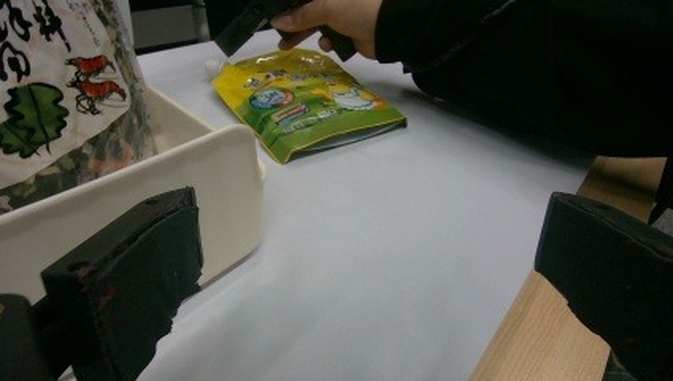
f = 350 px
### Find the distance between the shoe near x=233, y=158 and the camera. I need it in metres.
Shoe not visible

### Find the distance between the pouch near x=310, y=102 and the spot at pixel x=8, y=238. I need it in metres.
0.250

